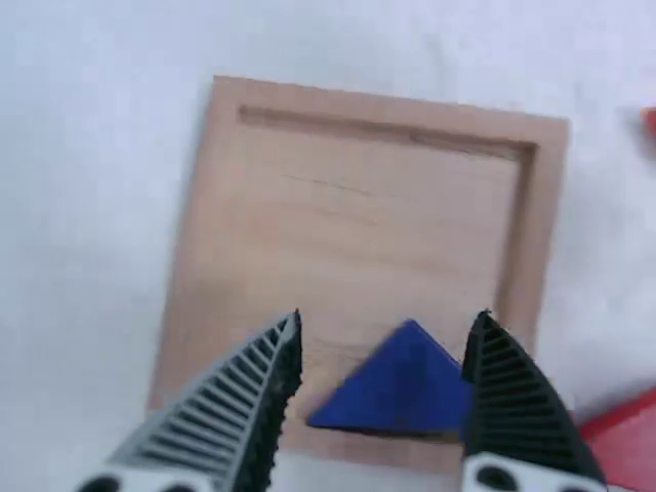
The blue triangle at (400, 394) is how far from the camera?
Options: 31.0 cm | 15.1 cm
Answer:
15.1 cm
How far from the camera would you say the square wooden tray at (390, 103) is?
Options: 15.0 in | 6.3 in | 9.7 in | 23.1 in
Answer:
6.3 in
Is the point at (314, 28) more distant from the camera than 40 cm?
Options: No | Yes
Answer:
No
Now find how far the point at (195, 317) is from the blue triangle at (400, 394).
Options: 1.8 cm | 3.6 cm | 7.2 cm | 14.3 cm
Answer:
7.2 cm
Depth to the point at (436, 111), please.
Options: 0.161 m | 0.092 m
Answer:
0.161 m
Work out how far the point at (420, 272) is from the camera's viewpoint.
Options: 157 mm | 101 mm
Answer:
157 mm
